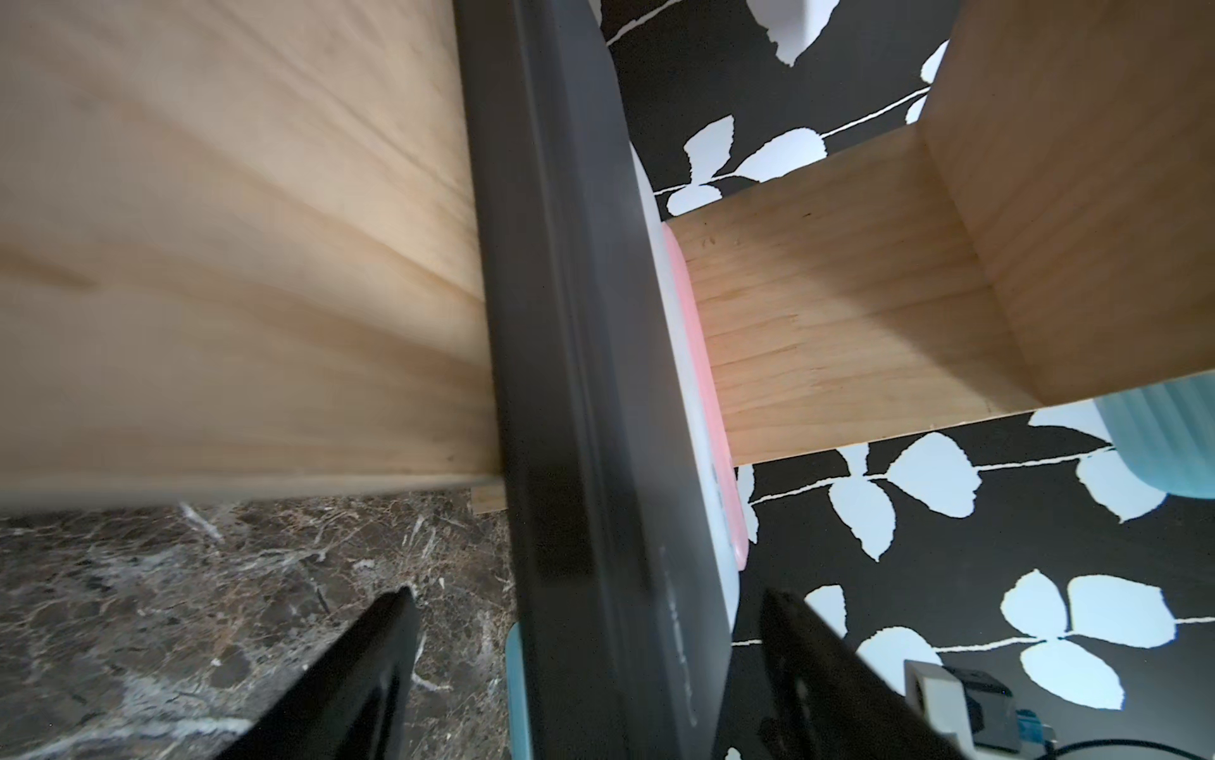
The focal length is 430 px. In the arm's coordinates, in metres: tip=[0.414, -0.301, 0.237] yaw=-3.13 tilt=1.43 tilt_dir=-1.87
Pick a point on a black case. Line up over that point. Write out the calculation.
Black case: pixel (566, 329)
Spot straight below the gripper: (75, 689)
Gap right in the image ≈ -0.052 m, after correcting for the viewing angle (in raw pixels, the point is right of the landing spot)
Gap up in the image ≈ 0.027 m
Image right, in the arm's axes = (cos(yaw), sin(yaw)) = (cos(-3.13), sin(-3.13)) = (-1.000, -0.012)
Image up, in the arm's axes = (-sin(yaw), cos(yaw)) = (0.012, -1.000)
Move = gap right × image right + gap up × image up = -0.052 × (-1.000, -0.012) + 0.027 × (0.012, -1.000) = (0.052, -0.026) m
Target = tip + move = (0.414, -0.301) + (0.052, -0.026) = (0.466, -0.327) m
Distance to move = √(0.052² + (-0.026)²) = 0.058 m
Lined up to begin with (within 0.02 m)? 0.058 ≥ 0.02, so no
